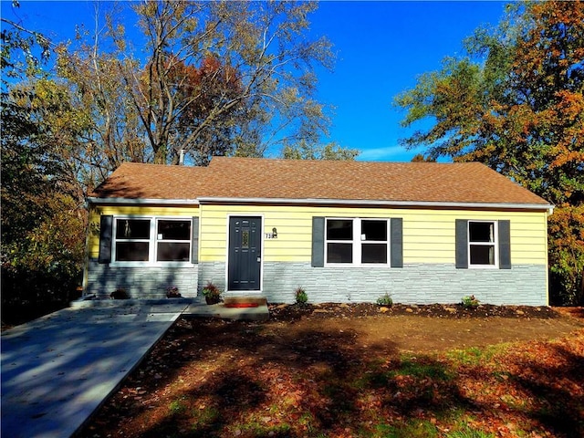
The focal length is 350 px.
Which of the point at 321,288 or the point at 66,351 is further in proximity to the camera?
the point at 321,288

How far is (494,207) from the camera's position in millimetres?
9812

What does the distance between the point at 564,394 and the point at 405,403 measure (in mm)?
2102

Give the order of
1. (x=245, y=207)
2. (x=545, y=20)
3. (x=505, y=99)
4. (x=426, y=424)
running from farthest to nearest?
(x=505, y=99) > (x=545, y=20) > (x=245, y=207) > (x=426, y=424)

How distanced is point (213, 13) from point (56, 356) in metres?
18.4

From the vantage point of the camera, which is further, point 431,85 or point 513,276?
point 431,85

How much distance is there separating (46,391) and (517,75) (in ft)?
67.7

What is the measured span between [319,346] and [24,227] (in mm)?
7316

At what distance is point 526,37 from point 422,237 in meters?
13.4

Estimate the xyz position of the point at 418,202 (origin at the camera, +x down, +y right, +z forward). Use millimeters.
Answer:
(-463, 3468, 9562)

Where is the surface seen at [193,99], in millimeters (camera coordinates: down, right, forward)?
(-6984, -5710, 20281)

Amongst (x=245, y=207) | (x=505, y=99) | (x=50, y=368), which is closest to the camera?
(x=50, y=368)

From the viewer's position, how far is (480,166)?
1312cm

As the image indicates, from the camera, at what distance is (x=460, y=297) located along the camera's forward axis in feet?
31.7

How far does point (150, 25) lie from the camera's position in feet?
58.6

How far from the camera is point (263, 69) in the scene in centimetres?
2042

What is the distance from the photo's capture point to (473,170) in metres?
12.7

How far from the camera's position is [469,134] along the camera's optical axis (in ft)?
56.0

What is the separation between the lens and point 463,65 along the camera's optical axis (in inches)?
726

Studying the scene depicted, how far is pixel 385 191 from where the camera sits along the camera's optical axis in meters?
10.2

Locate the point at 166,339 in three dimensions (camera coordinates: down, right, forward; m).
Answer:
(2.13, -2.21, 6.14)

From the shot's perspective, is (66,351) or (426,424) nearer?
(426,424)

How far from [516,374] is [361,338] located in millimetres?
2469
